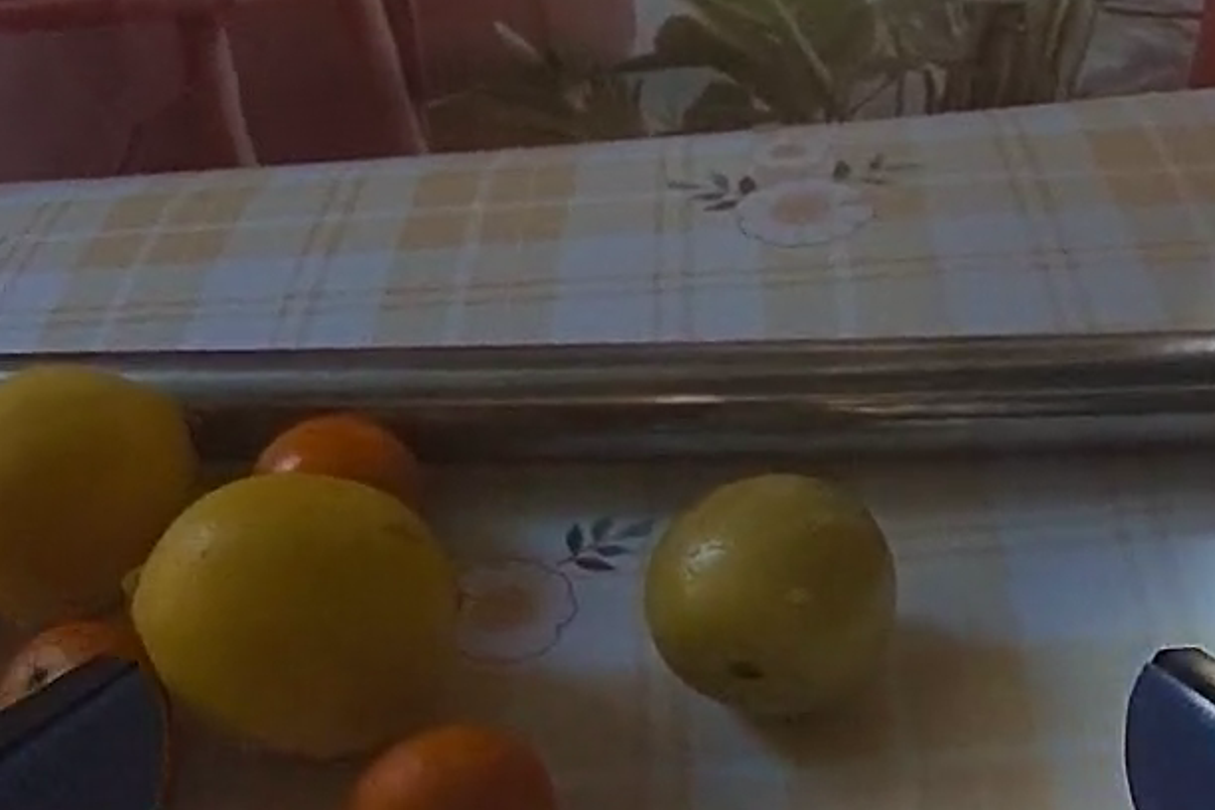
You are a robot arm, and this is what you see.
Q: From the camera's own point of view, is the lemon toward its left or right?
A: left
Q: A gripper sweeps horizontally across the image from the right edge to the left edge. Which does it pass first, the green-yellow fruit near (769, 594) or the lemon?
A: the green-yellow fruit
